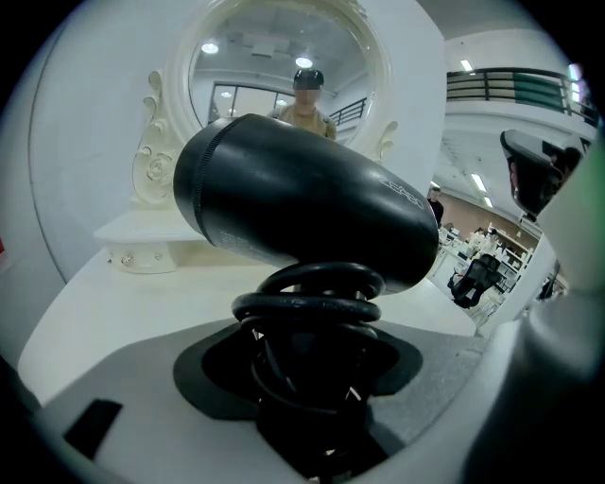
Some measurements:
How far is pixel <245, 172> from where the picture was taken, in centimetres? About 6.1 cm
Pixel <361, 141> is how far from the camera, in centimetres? About 30.8 cm
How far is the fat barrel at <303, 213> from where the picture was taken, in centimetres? About 6.7 cm
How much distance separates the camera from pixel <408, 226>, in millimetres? About 71 mm
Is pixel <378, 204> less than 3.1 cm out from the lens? No
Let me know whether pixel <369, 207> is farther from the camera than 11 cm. No
